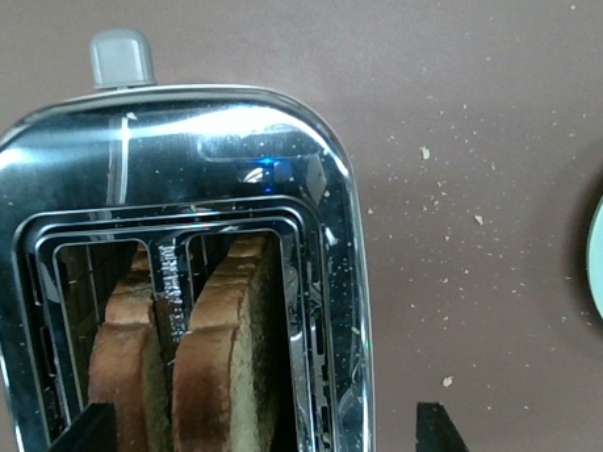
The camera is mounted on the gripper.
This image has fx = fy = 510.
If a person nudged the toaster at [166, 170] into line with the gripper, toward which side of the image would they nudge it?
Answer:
right
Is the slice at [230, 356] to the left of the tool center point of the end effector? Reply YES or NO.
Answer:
YES
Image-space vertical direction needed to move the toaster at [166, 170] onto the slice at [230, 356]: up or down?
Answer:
down
